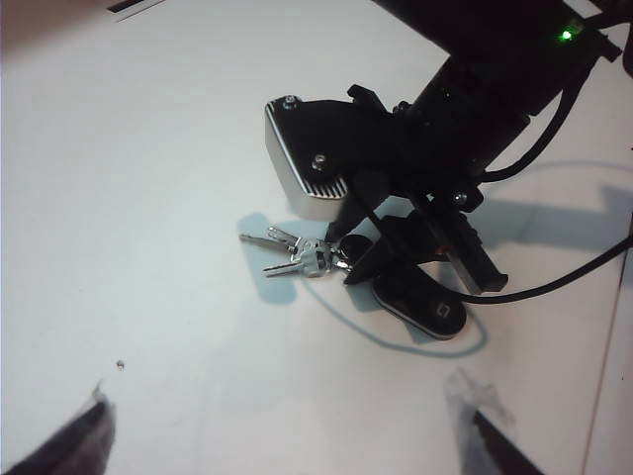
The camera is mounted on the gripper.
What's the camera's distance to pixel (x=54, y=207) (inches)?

Approximately 12.7 in.

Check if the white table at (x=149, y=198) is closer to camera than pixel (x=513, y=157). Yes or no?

Yes

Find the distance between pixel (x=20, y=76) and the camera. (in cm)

The depth is 40.3 cm.

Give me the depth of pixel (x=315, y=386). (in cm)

The camera is 26.8 cm from pixel (x=315, y=386).

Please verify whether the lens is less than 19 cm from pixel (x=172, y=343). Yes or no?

No

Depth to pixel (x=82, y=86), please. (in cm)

Its depth is about 40.6 cm.

